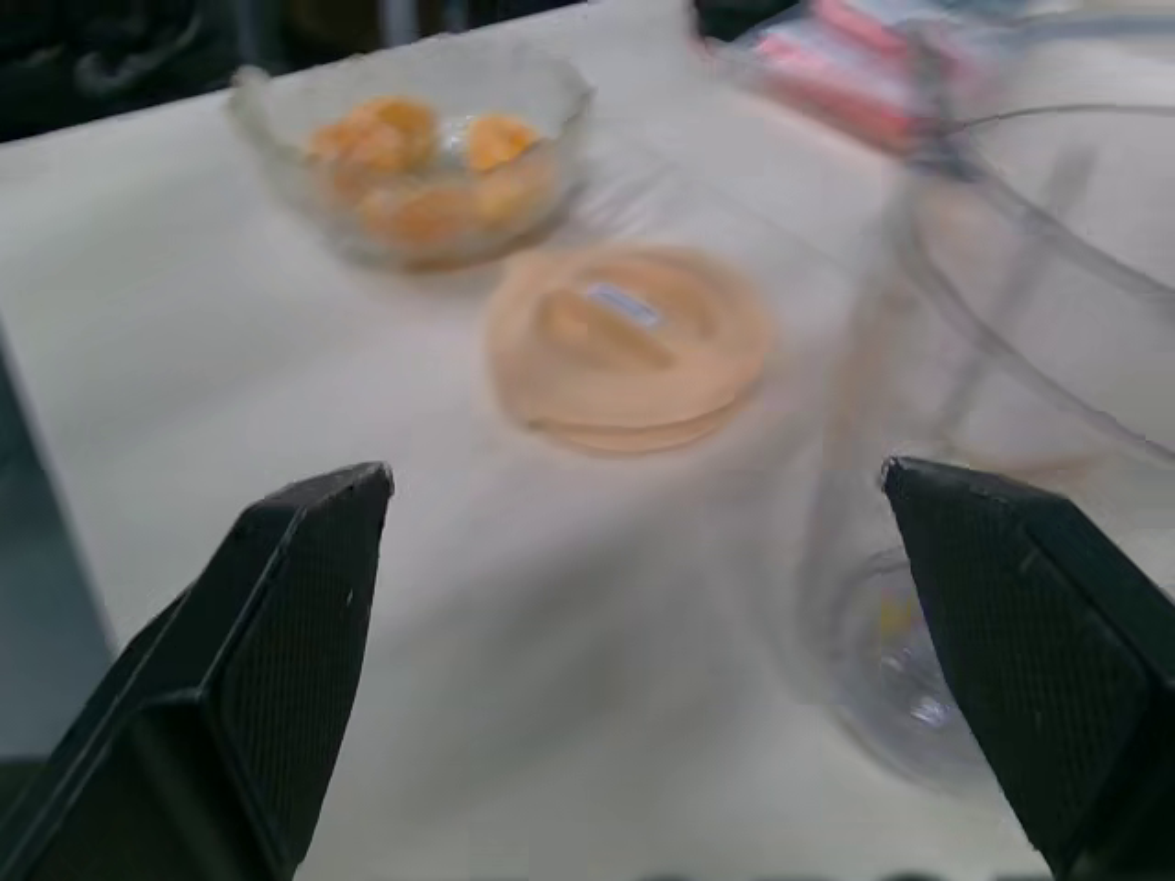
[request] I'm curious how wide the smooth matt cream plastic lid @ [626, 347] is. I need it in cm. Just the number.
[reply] 13.2
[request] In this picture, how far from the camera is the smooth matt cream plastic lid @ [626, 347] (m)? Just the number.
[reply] 0.328
